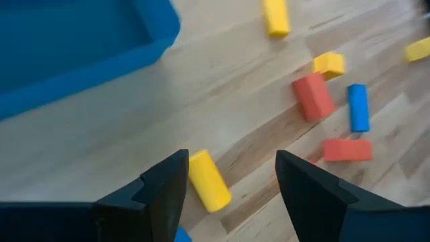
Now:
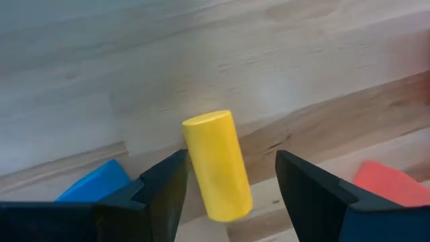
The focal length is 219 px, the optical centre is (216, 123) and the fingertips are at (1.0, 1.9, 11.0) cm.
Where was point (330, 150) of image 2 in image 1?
[263, 158]
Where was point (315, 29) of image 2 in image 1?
[236, 95]
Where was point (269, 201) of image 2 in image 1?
[240, 196]
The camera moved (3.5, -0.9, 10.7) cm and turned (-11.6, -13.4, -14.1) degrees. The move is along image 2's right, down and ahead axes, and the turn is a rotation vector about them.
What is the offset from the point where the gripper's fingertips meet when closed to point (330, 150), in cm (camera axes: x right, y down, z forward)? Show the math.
Same point in image 1: (263, 158)
Lens distortion: small
With the camera's turn undone = (263, 158) rotated by (11.6, 13.4, 14.1) degrees = (313, 132)
Parallax in y = 132 − 150 = -18 px
Pixels from centre = 132 − 123 = 9 px
Depth = (focal length × move down − pixels from centre × move ahead) ÷ parallax = (219 × (-0.9) − 9 × 10.7) ÷ (-18) = (-197.1 − 96.3) ÷ (-18) = -293.4 ÷ (-18) = 16.3 cm
Right of the camera = (x − centre x) × depth ÷ focal length = (330 − 216) × 16.3 ÷ 219 = 8.5 cm
Down from the camera = (y − centre y) × depth ÷ focal length = (150 − 123) × 16.3 ÷ 219 = 2.0 cm
Offset = (right, down, depth) − fingertips = (8.5, 2.0, 16.3) − (1.0, 1.9, 11.0) = (7.5, 0.1, 5.3) cm
Between the fingers? no
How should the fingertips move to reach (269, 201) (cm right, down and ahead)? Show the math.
Same point in image 1: (240, 196)
Lens distortion: small
With the camera's turn undone = (240, 196) rotated by (11.6, 13.4, 14.1) degrees = (278, 161)
Parallax in y = 161 − 201 = -40 px
Pixels from centre = 161 − 123 = 38 px
Depth = (focal length × move down − pixels from centre × move ahead) ÷ parallax = (219 × (-0.9) − 38 × 10.7) ÷ (-40) = (-197.1 − 406.6) ÷ (-40) = -603.7 ÷ (-40) = 15.1 cm
Right of the camera = (x − centre x) × depth ÷ focal length = (269 − 216) × 15.1 ÷ 219 = 3.7 cm
Down from the camera = (y − centre y) × depth ÷ focal length = (201 − 123) × 15.1 ÷ 219 = 5.4 cm
Offset = (right, down, depth) − fingertips = (3.7, 5.4, 15.1) − (1.0, 1.9, 11.0) = (2.7, 3.5, 4.1) cm
Between the fingers? no
